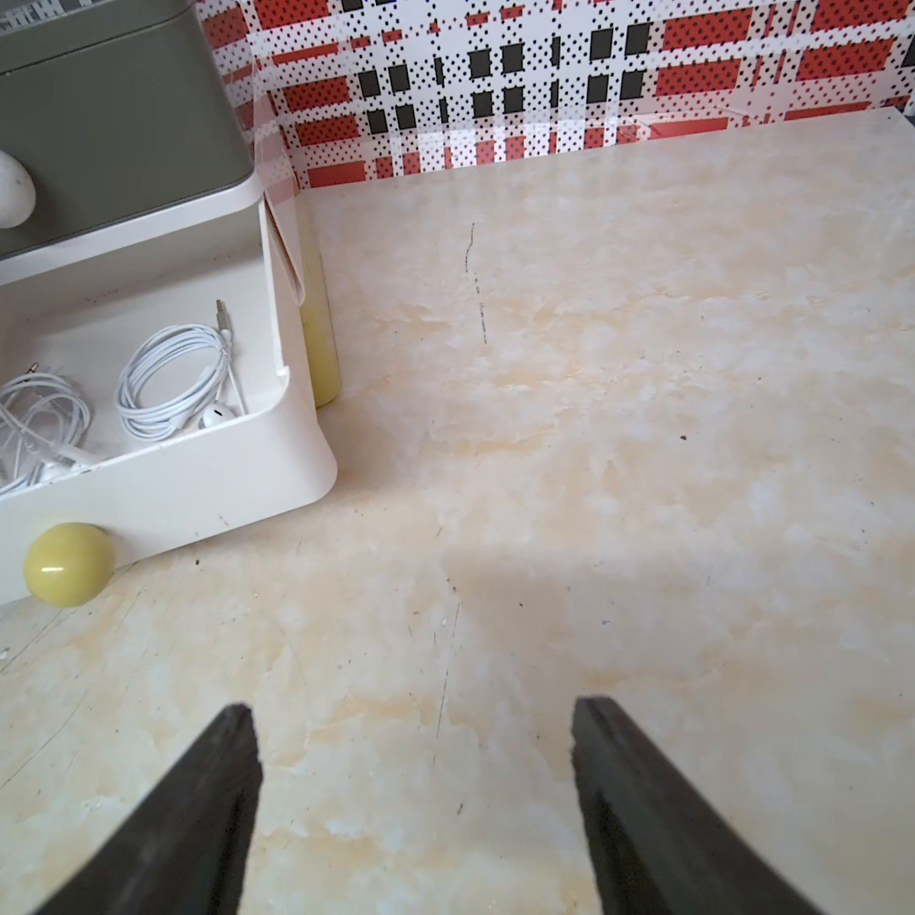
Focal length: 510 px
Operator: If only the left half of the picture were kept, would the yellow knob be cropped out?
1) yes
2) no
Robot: 2
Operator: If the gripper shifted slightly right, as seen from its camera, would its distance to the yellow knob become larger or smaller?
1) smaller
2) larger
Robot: 2
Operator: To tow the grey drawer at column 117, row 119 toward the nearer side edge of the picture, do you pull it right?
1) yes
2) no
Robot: 2
